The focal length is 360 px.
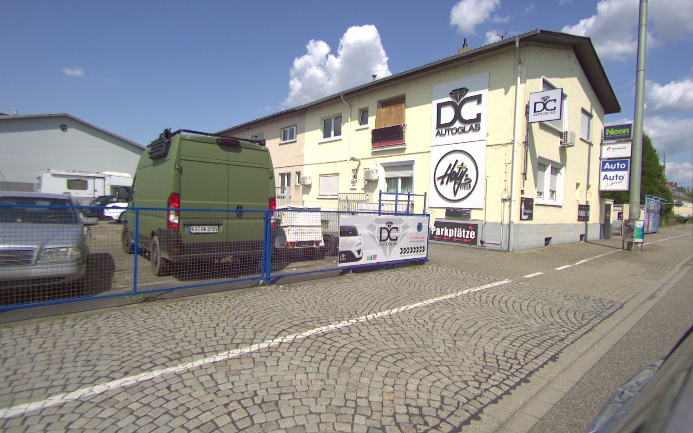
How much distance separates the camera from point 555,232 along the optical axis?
1497cm

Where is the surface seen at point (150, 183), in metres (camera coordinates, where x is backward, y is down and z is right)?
(-7.03, -0.55, -3.76)

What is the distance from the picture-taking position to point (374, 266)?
839 centimetres

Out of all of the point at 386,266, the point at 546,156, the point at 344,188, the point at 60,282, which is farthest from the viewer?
the point at 344,188

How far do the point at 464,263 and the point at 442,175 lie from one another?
638 centimetres

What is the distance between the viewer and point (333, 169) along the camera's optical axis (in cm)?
2030

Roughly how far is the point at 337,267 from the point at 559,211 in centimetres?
1238

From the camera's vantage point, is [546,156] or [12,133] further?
[12,133]

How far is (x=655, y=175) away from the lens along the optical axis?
2014 inches

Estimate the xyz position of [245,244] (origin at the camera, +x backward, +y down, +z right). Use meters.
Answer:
(-6.73, 0.59, -1.81)

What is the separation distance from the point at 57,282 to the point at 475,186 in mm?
12855

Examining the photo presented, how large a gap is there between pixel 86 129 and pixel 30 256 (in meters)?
28.9

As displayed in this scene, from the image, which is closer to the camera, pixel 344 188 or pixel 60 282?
pixel 60 282

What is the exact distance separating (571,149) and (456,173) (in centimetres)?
588

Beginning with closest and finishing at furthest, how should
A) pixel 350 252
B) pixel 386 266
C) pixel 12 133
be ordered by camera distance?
1. pixel 350 252
2. pixel 386 266
3. pixel 12 133

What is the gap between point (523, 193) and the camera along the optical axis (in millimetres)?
12810

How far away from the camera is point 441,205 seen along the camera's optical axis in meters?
15.0

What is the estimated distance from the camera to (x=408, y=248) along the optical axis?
8650mm

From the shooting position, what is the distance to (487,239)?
44.3 feet

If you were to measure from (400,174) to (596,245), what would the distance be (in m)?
8.94

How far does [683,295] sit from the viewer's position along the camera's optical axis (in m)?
7.04

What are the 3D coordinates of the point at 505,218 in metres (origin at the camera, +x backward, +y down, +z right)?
(-13.11, 0.21, 5.97)

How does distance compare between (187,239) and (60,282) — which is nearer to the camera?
(60,282)
